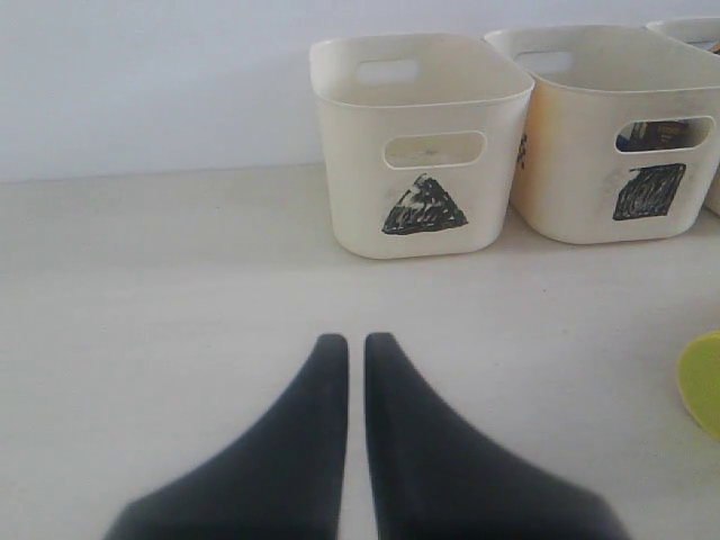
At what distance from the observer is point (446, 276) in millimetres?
462

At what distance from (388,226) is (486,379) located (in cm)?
15.4

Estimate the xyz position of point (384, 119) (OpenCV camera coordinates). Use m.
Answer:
(0.019, -0.091, 0.401)

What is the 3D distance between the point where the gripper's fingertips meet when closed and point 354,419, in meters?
0.007

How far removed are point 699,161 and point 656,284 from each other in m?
0.105

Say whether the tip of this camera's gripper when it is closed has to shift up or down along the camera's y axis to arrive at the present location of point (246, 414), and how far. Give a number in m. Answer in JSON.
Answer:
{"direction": "down", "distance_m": 0.072}

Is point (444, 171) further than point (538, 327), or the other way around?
point (444, 171)

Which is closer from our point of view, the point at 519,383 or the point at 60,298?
the point at 519,383

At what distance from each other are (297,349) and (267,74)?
353mm

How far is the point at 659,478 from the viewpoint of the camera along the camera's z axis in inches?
11.68

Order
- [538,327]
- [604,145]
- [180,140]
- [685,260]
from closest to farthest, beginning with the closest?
[538,327] < [604,145] < [685,260] < [180,140]

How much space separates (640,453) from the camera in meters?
0.310

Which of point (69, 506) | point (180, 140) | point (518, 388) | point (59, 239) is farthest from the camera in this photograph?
point (180, 140)

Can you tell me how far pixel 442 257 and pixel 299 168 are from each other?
0.829 ft

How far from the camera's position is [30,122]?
2.027ft

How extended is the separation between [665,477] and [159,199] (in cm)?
51.5

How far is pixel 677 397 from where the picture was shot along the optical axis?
13.53 inches

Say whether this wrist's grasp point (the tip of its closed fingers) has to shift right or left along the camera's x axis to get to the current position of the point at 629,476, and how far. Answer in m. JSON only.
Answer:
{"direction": "right", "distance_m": 0.143}

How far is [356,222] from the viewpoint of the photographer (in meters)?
0.464

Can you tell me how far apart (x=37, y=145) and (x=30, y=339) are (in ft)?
1.027

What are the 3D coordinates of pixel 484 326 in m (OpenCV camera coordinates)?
(0.093, 0.060, 0.406)

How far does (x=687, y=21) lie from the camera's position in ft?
2.047

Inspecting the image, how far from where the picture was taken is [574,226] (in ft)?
1.583

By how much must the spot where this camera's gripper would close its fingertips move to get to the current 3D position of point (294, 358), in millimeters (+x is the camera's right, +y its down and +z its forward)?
(-45, 46, 262)

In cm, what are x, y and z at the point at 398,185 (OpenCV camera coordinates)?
(3.2, -4.7, 43.6)

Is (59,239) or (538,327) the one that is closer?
(538,327)

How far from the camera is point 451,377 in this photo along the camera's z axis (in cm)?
36.3
